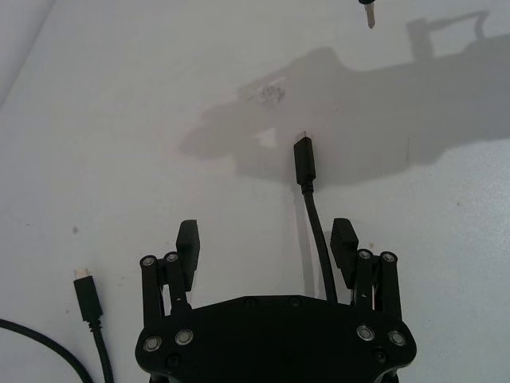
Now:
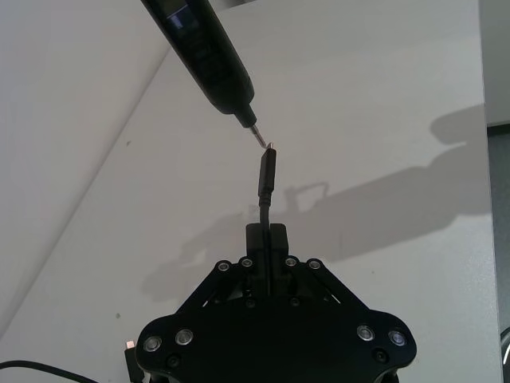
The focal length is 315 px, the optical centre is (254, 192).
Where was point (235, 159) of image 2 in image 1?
[248, 11]
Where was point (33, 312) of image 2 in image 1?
out of view
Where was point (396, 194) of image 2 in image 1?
out of view
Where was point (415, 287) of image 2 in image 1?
out of view
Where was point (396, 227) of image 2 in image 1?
[506, 130]
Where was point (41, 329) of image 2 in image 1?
out of view
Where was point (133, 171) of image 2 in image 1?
[98, 27]
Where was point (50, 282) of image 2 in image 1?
out of view
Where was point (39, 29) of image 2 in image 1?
out of view
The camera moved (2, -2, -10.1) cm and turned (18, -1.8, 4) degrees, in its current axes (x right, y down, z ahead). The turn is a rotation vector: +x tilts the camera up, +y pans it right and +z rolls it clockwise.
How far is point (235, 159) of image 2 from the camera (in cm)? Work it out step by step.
In image 1: (248, 11)
Lens distortion: small
Without the rotation = (248, 11) rotated by (-18, 1.8, -4) degrees = (250, 126)
Shift in y = 126 - 159 = -33 px
Pixels from centre = 126 - 192 = -66 px
Depth = (focal length × move down - pixels from centre × move ahead) / shift = (315 × (-2) - (-66) × (-10.1)) / (-33) = (-630 - 666.6) / (-33) = -1296.6 / (-33) = 39.3 cm
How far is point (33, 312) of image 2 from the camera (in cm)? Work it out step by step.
In image 1: out of view, so can't triangulate
Depth ≈ 37.2 cm
